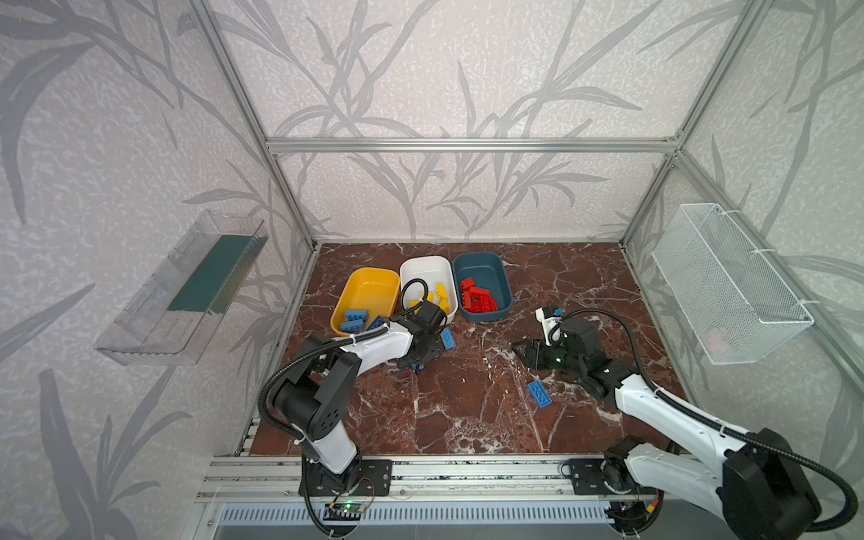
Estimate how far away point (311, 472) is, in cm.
74.8
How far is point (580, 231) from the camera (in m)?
1.251
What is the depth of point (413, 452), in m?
0.787
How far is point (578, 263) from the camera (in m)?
1.174
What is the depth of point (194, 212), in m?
0.730
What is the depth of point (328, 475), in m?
0.636
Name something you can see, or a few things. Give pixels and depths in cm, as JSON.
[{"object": "blue lego", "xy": [536, 387], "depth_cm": 86.7}, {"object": "red lego cluster", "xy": [476, 299], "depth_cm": 103.8}, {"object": "dark teal plastic bin", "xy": [489, 269], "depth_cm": 113.6}]
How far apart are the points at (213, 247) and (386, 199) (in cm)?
52.6
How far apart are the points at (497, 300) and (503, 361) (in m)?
0.194
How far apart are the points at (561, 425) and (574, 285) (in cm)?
45.6
